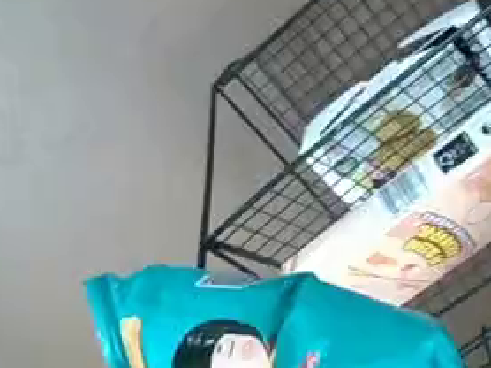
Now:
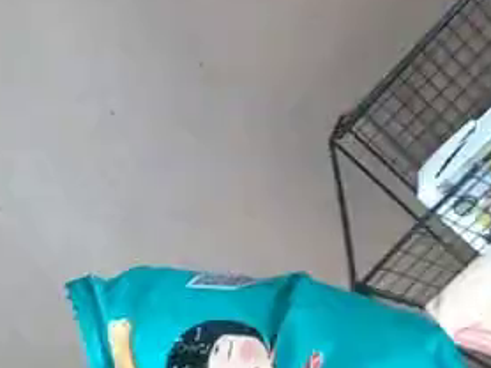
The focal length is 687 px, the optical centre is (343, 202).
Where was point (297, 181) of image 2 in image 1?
[183, 124]
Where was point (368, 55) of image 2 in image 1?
[264, 2]
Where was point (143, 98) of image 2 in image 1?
[23, 19]
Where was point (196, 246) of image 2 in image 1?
[73, 182]
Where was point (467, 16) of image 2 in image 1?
out of view
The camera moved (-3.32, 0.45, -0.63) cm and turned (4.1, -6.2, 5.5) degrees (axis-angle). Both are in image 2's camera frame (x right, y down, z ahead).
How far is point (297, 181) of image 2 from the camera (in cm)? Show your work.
Match in image 1: (183, 124)
Lens distortion: small
Without the rotation = (183, 124) rotated by (-4.1, 6.2, -5.5) degrees = (256, 186)
Parallax in x = 256 - 297 = -41 px
Pixels from centre = 256 - 343 = -87 px
Depth = (focal length · move right - pixels from centre · move ahead) / parallax = (687 · (-3.32) - (-87) · (-0.63)) / (-41) = (-2280.84 - 54.81) / (-41) = -2335.65 / (-41) = 57.0 cm
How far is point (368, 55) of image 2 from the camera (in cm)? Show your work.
Match in image 1: (264, 2)
Lens distortion: small
Without the rotation = (264, 2) rotated by (-4.1, 6.2, -5.5) degrees = (323, 60)
Parallax in x = 323 - 368 = -45 px
Pixels from centre = 323 - 343 = -20 px
Depth = (focal length · move right - pixels from centre · move ahead) / parallax = (687 · (-3.32) - (-20) · (-0.63)) / (-45) = (-2280.84 - 12.6) / (-45) = -2293.44 / (-45) = 51.0 cm
